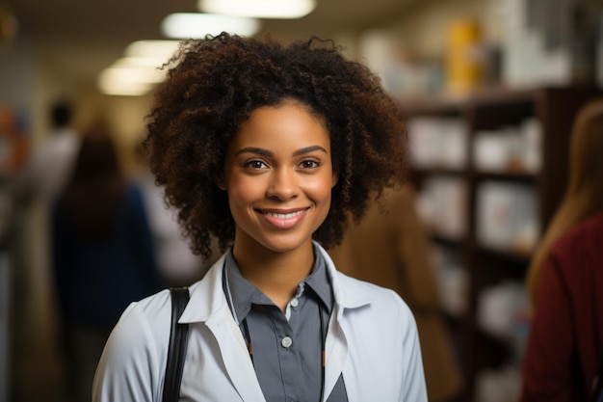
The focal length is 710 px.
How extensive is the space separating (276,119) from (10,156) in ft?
22.7

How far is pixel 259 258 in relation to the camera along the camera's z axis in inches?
43.3

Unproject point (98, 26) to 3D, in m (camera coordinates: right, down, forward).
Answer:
(-2.08, -1.79, 7.29)

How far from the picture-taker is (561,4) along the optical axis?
123 inches

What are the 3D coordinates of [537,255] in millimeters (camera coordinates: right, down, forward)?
(645, 150, 1946)

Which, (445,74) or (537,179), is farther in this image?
(445,74)

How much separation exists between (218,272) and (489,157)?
106 inches

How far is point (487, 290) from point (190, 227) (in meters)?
2.80

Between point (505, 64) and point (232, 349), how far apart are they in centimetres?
298

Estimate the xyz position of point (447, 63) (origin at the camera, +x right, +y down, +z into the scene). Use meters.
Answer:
(1.08, -1.02, 5.25)

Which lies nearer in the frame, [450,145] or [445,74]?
[450,145]

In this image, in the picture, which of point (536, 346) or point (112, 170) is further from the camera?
point (112, 170)

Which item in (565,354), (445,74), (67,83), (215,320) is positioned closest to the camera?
(215,320)

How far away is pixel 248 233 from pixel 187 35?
21.7ft

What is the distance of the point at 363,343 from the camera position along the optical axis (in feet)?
3.61

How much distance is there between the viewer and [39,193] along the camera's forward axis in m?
5.83

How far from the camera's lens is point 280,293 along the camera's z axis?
1.11 metres

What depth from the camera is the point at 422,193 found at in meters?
4.79

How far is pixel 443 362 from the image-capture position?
2.54 m

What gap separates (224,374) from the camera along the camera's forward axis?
1016 mm

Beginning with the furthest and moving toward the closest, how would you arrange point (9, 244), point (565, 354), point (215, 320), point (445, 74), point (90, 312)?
1. point (445, 74)
2. point (9, 244)
3. point (90, 312)
4. point (565, 354)
5. point (215, 320)

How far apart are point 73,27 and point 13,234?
389cm

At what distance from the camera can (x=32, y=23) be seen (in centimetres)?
732
